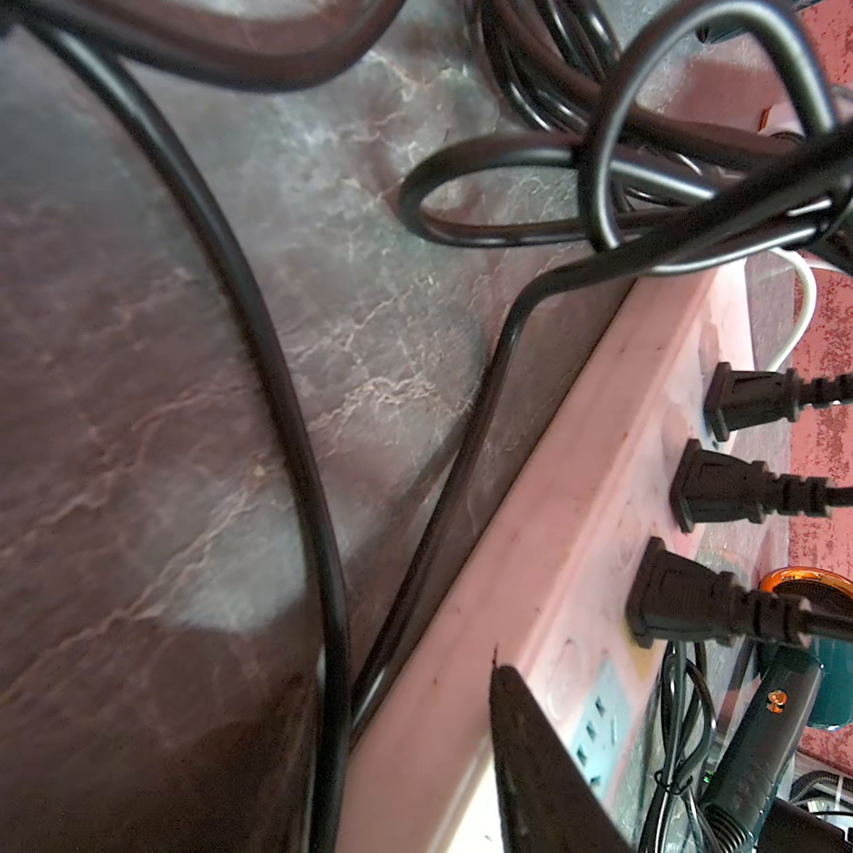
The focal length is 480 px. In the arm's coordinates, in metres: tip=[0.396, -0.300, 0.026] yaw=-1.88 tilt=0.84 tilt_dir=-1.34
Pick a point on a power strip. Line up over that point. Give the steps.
Power strip: pixel (529, 611)
Spot straight below the gripper: (385, 681)
Gap right in the image: about 0.026 m
Gap up in the image: about 0.011 m
Image right, in the arm's axes = (cos(yaw), sin(yaw)) = (cos(-1.88), sin(-1.88)) = (-0.304, -0.953)
Image up, in the arm's axes = (-sin(yaw), cos(yaw)) = (0.953, -0.304)
Move = gap right * image right + gap up * image up = 0.026 * (-0.304, -0.953) + 0.011 * (0.953, -0.304) = (0.003, -0.028) m
Goal = tip + move = (0.396, -0.300) + (0.003, -0.028) = (0.399, -0.328) m
Distance to move = sqrt(0.003^2 + (-0.028)^2) = 0.028 m
Lined up to begin with (within 0.02 m)? 0.028 >= 0.02, so no
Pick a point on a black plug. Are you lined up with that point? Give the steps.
Black plug: pixel (723, 487)
Spot straight below the gripper: (385, 681)
Gap right in the image: about 0.109 m
Gap up in the image: about 0.027 m
Image right, in the arm's axes = (cos(yaw), sin(yaw)) = (cos(-1.88), sin(-1.88)) = (-0.304, -0.953)
Image up, in the arm's axes = (-sin(yaw), cos(yaw)) = (0.953, -0.304)
Move = gap right * image right + gap up * image up = 0.109 * (-0.304, -0.953) + 0.027 * (0.953, -0.304) = (-0.007, -0.112) m
Goal = tip + move = (0.396, -0.300) + (-0.007, -0.112) = (0.389, -0.412) m
Distance to move = sqrt((-0.007)^2 + (-0.112)^2) = 0.112 m
Lined up (within 0.02 m)? 0.112 >= 0.02, so no
